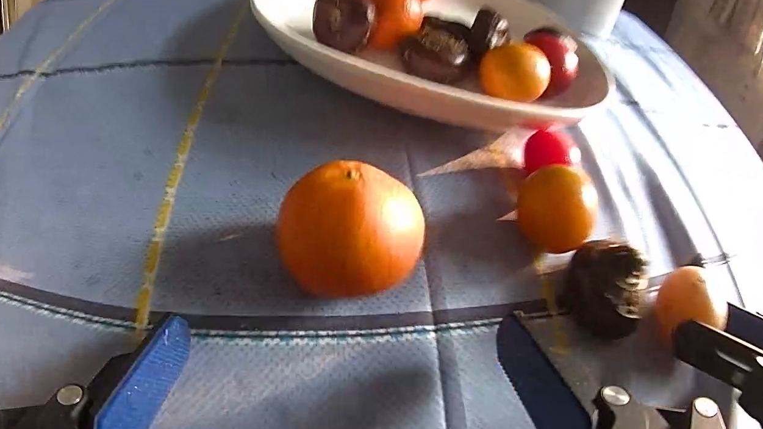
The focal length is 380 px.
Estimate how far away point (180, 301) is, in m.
0.12
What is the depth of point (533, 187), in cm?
13.6
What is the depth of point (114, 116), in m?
0.18
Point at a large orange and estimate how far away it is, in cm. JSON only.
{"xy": [351, 229], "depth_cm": 10.3}
